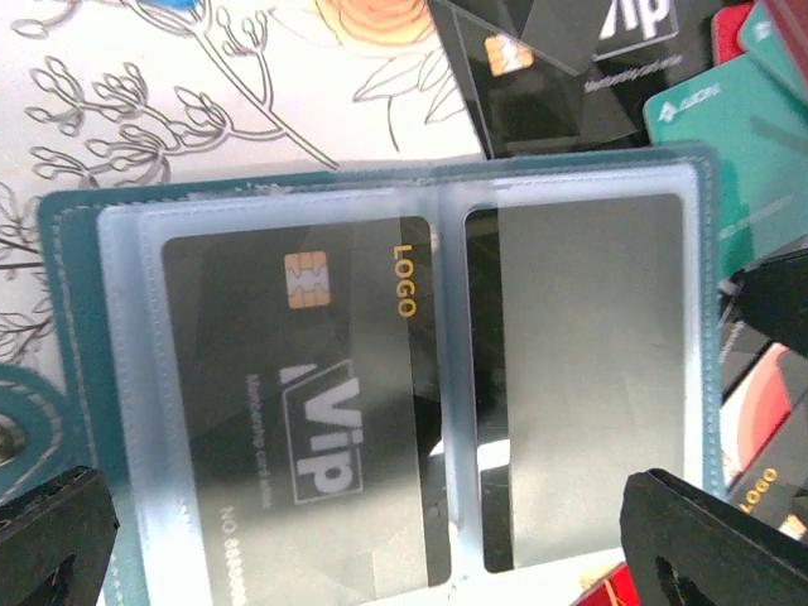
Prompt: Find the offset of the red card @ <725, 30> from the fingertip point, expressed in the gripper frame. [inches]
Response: 3.6 inches to the right, 3.0 inches up and 3.3 inches forward

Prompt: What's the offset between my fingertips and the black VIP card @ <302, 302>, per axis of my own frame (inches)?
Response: 0.5 inches to the left, 1.0 inches up and 1.1 inches forward

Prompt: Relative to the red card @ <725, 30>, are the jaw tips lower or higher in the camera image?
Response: lower

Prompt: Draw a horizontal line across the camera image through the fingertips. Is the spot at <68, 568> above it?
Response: no

